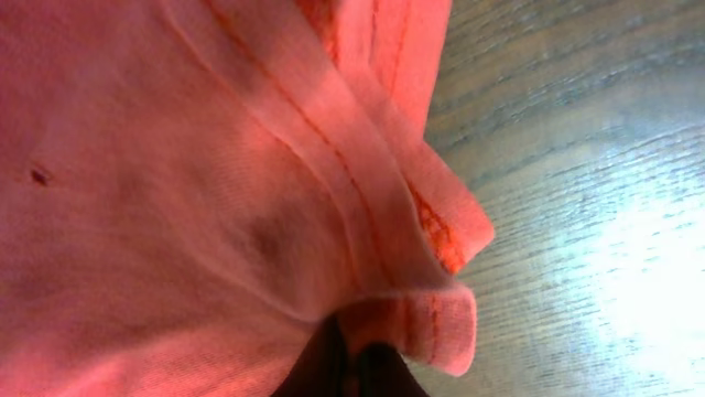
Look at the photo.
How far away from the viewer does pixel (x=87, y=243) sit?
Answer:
3.8 inches
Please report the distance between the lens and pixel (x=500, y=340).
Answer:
3.6 inches
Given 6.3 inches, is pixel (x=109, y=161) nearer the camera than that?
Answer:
yep
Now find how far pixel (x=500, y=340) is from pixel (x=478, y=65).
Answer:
2.7 inches
